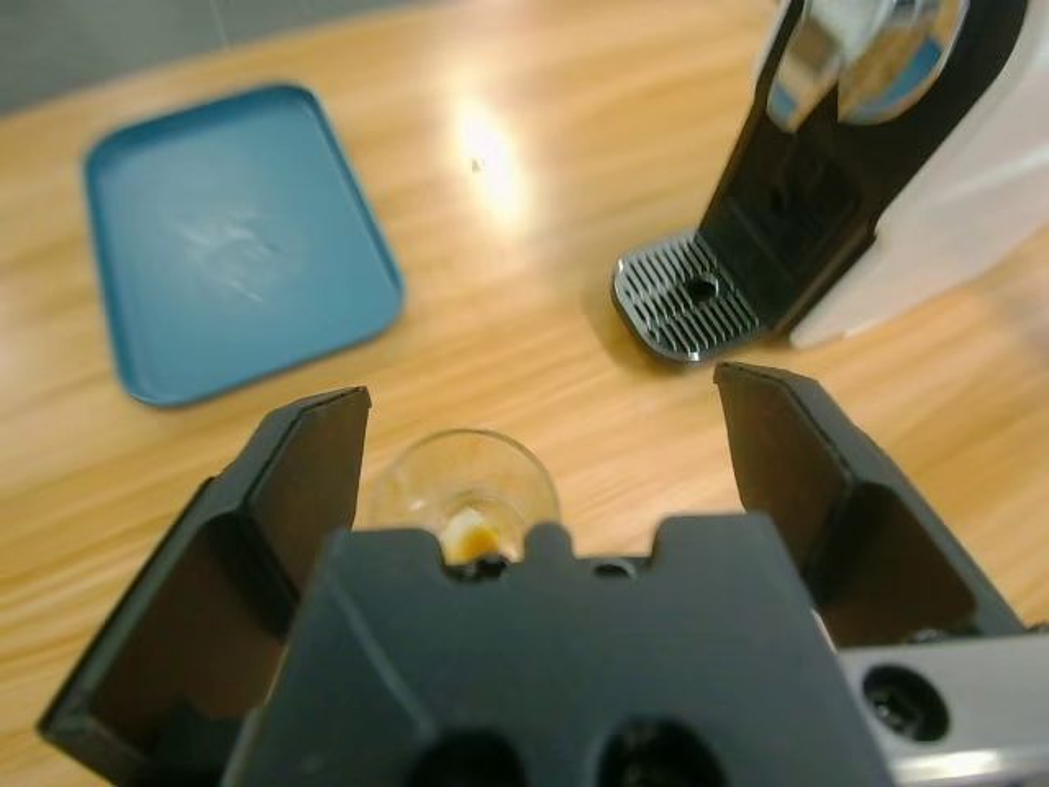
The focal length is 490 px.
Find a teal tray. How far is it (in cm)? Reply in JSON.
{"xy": [231, 240], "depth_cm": 31.9}
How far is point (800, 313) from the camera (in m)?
0.274
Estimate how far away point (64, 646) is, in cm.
23.0
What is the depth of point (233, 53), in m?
0.388
